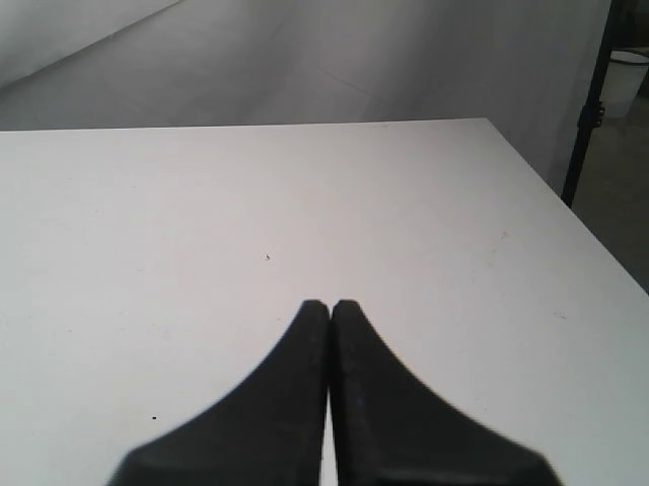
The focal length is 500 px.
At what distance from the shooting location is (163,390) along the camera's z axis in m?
0.32

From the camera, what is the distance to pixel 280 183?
21.04 inches

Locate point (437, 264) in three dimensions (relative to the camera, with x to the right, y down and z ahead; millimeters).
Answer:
(97, 36, 425)

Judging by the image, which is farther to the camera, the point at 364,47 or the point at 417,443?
the point at 364,47

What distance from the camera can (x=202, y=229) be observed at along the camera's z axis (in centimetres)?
46.2

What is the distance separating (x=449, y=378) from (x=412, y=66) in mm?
578

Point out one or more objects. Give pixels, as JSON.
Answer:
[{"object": "dark stand leg", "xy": [591, 101]}]

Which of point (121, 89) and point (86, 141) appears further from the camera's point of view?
point (121, 89)

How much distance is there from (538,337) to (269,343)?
7.55 inches

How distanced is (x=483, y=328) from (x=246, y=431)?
332mm

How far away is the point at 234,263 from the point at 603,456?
0.943ft

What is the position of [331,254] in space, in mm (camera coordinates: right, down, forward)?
(7, 28, 434)

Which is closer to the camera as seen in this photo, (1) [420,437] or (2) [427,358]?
(1) [420,437]

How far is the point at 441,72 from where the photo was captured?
0.79 m

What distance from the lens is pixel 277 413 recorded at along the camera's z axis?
68 millimetres

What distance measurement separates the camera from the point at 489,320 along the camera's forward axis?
0.37m

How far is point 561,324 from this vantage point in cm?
37.0

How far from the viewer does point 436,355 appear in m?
0.34
